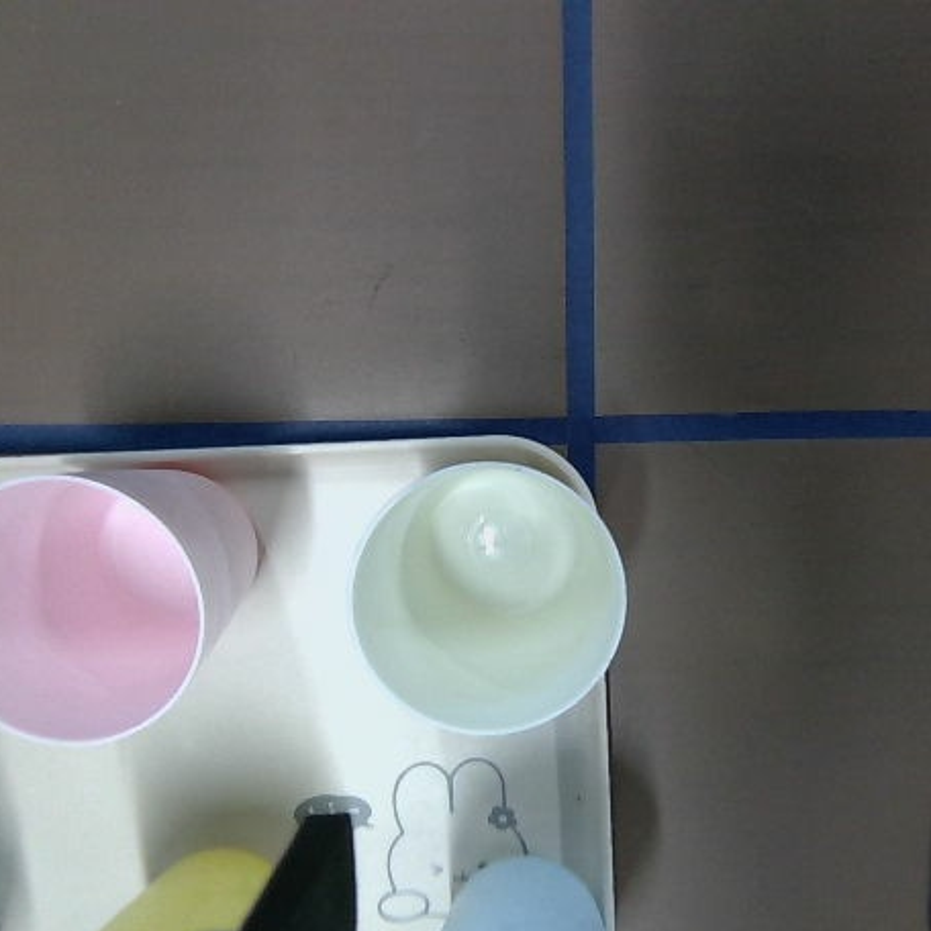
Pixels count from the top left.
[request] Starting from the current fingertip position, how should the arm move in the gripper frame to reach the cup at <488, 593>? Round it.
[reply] left 5 cm, then up 0 cm, then forward 19 cm
